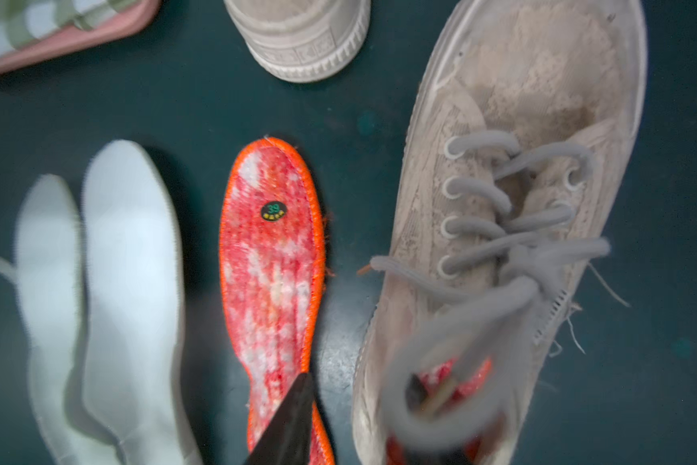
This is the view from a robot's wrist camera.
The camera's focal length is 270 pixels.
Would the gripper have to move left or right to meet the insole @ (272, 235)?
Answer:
left
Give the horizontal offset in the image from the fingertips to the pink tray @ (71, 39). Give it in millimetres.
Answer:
197 millimetres left
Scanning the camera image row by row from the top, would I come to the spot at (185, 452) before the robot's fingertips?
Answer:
no
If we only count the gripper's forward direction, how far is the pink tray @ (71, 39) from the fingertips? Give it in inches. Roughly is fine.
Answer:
6 inches
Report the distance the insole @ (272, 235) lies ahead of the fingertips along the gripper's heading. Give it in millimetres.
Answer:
92 millimetres
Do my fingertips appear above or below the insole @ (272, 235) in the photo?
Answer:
below
